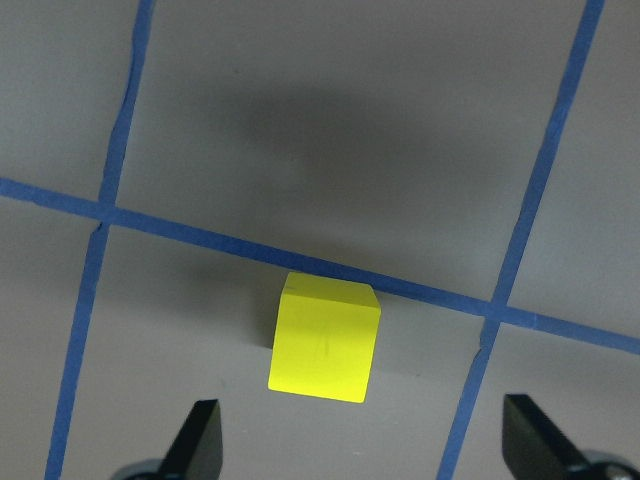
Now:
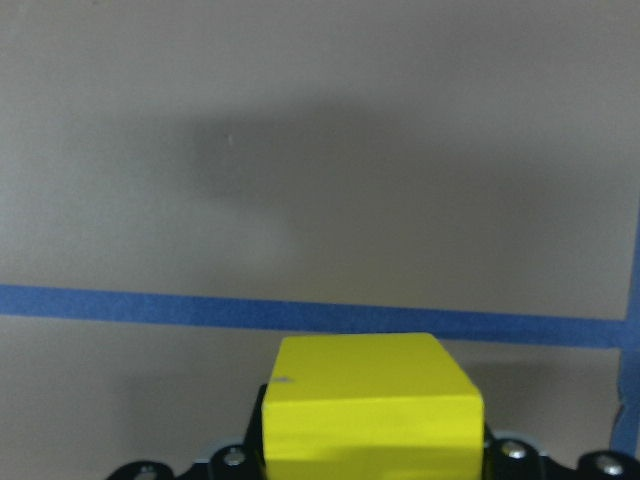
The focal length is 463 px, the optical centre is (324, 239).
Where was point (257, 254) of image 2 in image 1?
[286, 222]
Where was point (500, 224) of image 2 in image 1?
[428, 231]
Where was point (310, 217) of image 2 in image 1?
[320, 207]
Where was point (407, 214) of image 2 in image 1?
[376, 216]
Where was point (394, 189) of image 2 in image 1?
[372, 200]
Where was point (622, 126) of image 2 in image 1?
[509, 188]
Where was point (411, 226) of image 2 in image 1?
[377, 223]
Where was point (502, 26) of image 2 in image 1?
[451, 118]
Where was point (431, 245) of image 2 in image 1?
[387, 236]
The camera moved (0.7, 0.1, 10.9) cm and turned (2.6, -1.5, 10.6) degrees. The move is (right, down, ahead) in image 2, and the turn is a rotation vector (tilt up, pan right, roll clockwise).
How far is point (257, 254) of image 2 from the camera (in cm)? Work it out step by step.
Same point in image 1: (286, 222)
Lens distortion: small
With the camera's turn undone = (286, 222) rotated by (-2.6, 1.5, -10.6) degrees = (298, 249)
Shift in x = 298 - 257 = 41 px
Pixels from centre = 298 - 324 = -26 px
Depth = (focal length · move right - pixels from centre · move ahead) / shift = (463 · 0.7 - (-26) · 10.9) / 41 = (324.1 - (-283.4)) / 41 = 607.5 / 41 = 14.8 cm
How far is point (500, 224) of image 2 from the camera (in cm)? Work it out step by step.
Same point in image 1: (428, 231)
Lens distortion: small
With the camera's turn undone = (428, 231) rotated by (-2.6, 1.5, -10.6) degrees = (439, 232)
Shift in x = 439 - 500 = -61 px
Pixels from centre = 439 - 324 = 115 px
Depth = (focal length · move right - pixels from centre · move ahead) / shift = (463 · 0.7 - 115 · 10.9) / (-61) = (324.1 - 1253.5) / (-61) = -929.4 / (-61) = 15.2 cm
